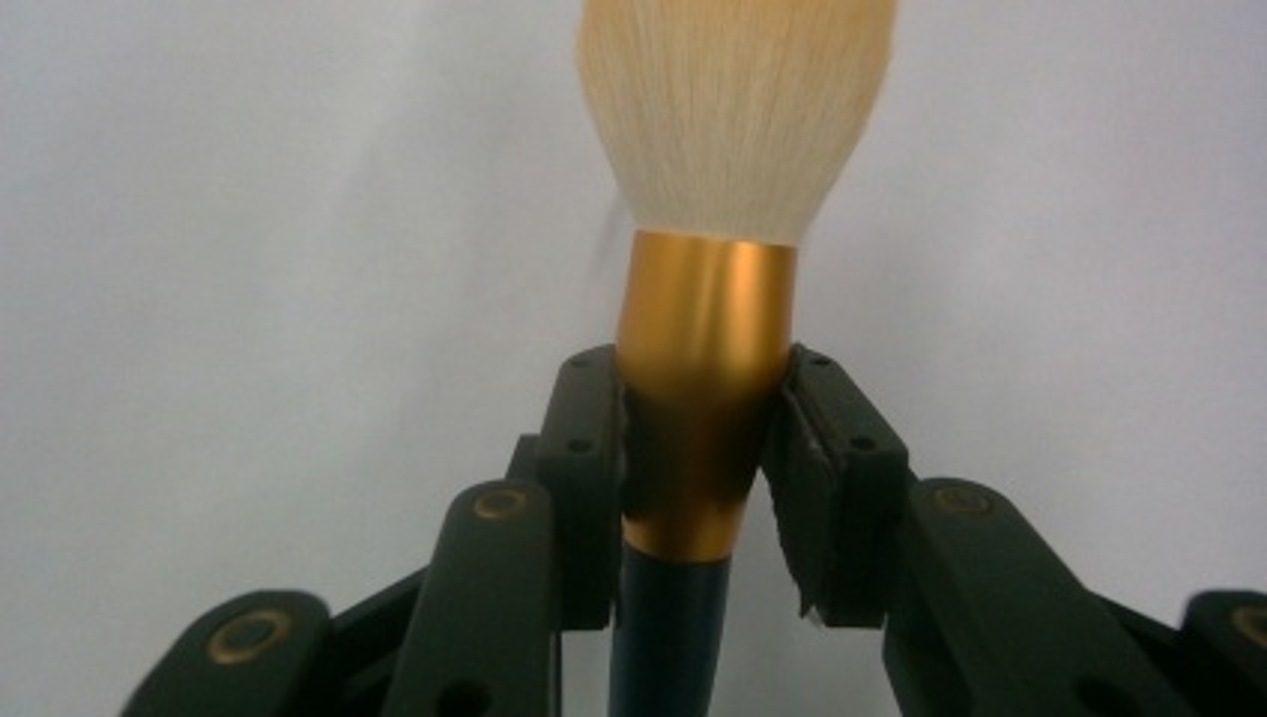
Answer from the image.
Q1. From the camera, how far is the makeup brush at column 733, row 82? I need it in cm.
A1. It's about 8.1 centimeters away.

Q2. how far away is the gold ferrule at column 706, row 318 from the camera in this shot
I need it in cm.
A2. It's 8.3 centimeters away.

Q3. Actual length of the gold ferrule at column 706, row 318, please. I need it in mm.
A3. Estimated 43 millimeters.

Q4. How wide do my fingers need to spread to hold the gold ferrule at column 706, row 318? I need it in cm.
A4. Best guess: 1.9 centimeters.

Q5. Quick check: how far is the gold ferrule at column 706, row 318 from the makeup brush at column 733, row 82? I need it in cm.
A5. The distance is about 3.0 centimeters.

